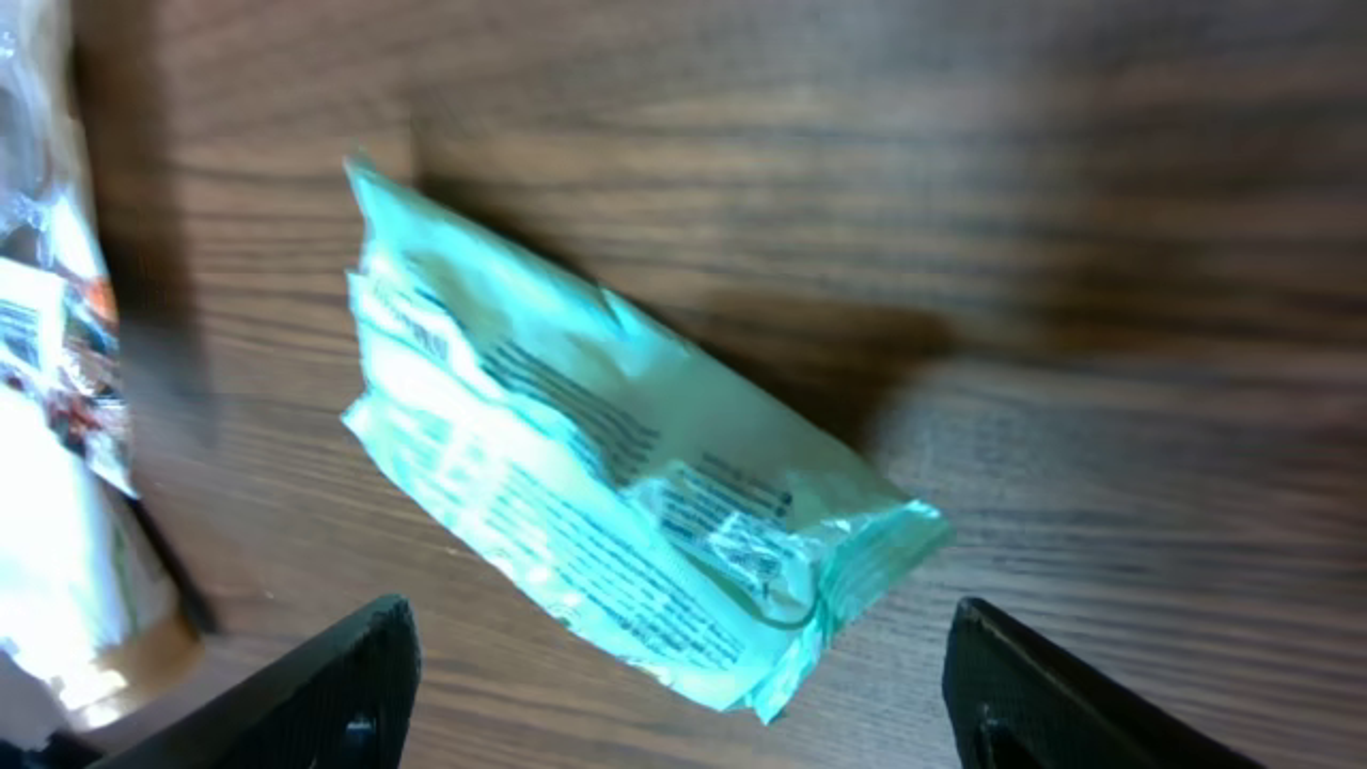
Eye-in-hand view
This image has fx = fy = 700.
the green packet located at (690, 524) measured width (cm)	6.0
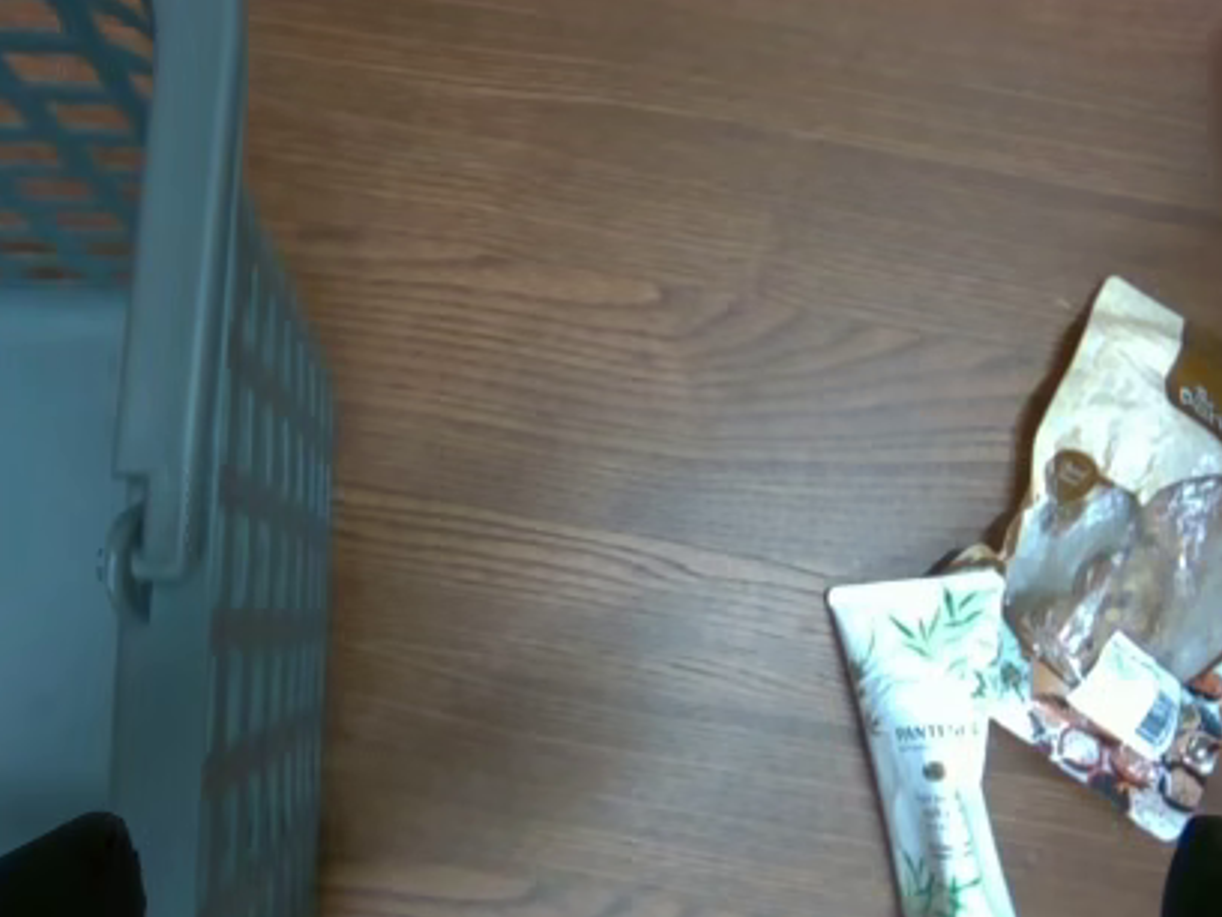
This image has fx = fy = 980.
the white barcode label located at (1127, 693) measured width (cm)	4.7
